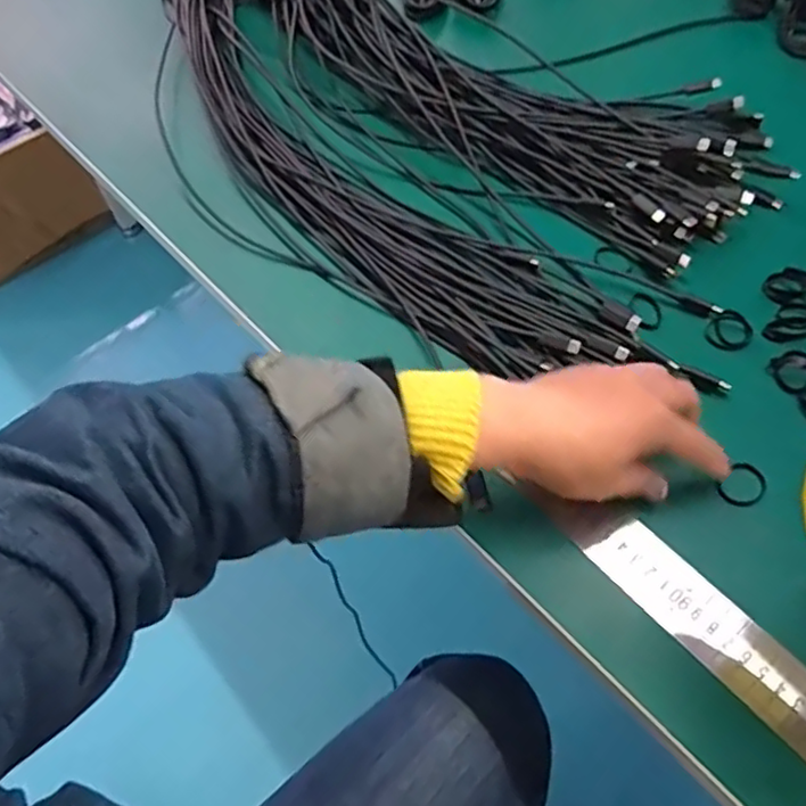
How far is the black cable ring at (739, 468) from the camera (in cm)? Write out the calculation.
Edge pixels: (754, 466), (728, 503)
Actual size: about 2.6 cm
Size in the image = sqrt((754 - 728)^2 + (503 - 466)^2) = 45 px
Focal length: about 700 px
Distance from the camera = focal length * actual size / size in the image = 700 * 2.6 / 45 = 40.4 cm
